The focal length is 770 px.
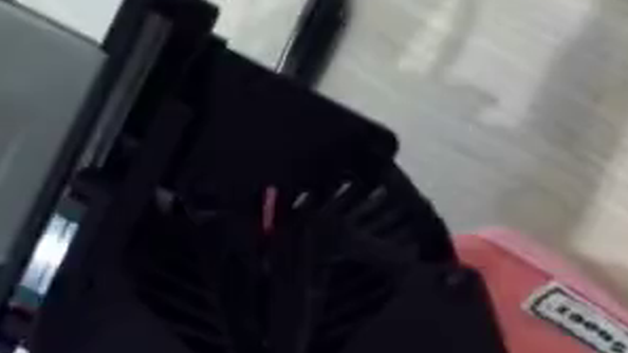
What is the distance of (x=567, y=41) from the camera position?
11.80 inches

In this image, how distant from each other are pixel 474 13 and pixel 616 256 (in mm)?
111

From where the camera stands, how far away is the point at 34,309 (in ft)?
0.60

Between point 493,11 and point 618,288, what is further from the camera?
point 493,11

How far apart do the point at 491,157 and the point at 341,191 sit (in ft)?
0.41

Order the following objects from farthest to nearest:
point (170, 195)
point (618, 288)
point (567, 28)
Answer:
1. point (567, 28)
2. point (618, 288)
3. point (170, 195)

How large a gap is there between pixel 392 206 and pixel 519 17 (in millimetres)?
139

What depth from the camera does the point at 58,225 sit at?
0.593 ft

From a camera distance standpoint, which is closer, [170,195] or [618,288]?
[170,195]

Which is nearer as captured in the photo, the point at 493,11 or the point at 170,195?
the point at 170,195

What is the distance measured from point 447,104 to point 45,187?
18.8 centimetres

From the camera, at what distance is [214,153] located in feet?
0.64

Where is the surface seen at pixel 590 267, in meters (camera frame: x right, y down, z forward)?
(0.098, 0.032, 0.284)

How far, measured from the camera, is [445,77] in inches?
12.76

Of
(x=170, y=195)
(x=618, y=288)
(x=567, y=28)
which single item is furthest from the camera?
(x=567, y=28)

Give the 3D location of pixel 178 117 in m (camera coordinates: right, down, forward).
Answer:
(-0.032, -0.014, 0.182)

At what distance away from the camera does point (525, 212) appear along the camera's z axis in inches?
11.77

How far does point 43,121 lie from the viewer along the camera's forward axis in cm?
16.8

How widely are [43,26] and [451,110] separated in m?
0.20

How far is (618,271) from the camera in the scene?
0.916 ft

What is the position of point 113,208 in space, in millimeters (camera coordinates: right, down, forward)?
(-48, 8, 181)

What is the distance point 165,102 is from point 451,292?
79 mm

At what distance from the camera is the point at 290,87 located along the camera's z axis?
7.79 inches
